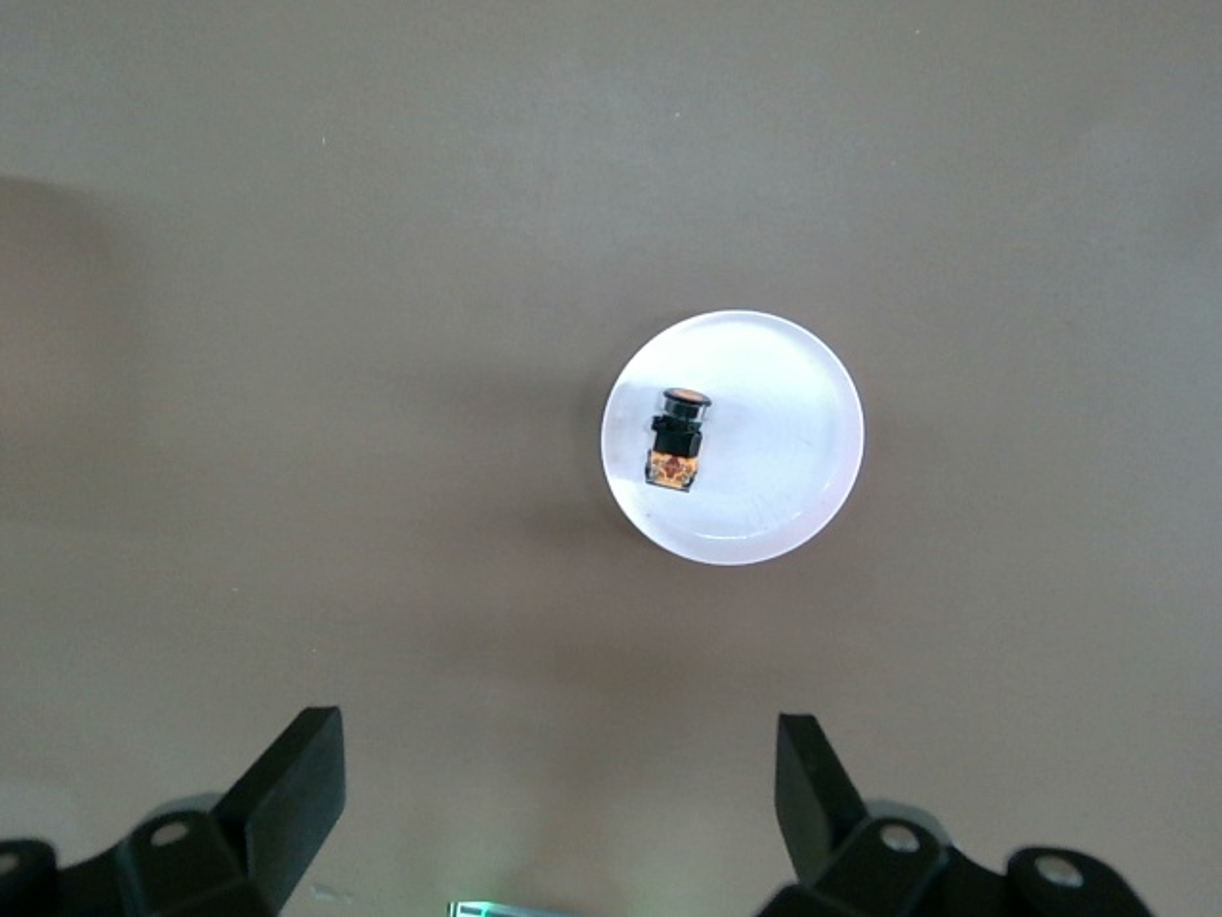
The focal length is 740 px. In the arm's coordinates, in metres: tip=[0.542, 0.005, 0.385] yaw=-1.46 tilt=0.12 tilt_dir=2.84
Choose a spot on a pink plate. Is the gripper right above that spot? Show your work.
Pink plate: pixel (736, 434)
Spot straight below the gripper: (621, 423)
Offset right in the image ≈ 0.082 m
Offset up in the image ≈ -0.009 m
Image right, in the arm's axes = (cos(yaw), sin(yaw)) = (cos(-1.46), sin(-1.46)) = (0.111, -0.994)
Image up, in the arm's axes = (-sin(yaw), cos(yaw)) = (0.994, 0.111)
Move = offset right × image right + offset up × image up = 0.082 × (0.111, -0.994) + (-0.009) × (0.994, 0.111) = (0.000, -0.083) m
Goal = tip + move = (0.542, 0.005) + (0.000, -0.083) = (0.542, -0.078) m
Distance to move = √(0.000² + (-0.083)²) = 0.083 m
Lined up (within 0.02 m)? 0.083 ≥ 0.02, so no
